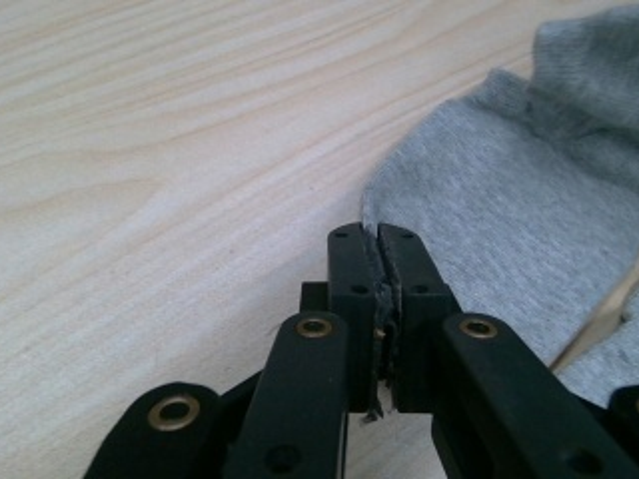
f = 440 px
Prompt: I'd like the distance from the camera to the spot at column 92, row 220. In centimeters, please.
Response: 12.8

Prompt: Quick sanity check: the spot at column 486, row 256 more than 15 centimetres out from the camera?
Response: No.

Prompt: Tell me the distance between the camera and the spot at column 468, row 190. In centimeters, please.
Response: 12.8

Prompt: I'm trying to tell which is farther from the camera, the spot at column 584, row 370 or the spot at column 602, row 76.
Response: spot at column 602, row 76

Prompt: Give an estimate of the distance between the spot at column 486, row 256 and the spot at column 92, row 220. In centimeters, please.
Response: 11.2

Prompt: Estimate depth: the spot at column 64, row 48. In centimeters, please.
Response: 15.9

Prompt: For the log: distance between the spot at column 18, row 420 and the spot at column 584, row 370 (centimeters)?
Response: 13.0

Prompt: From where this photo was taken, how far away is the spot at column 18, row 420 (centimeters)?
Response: 10.2

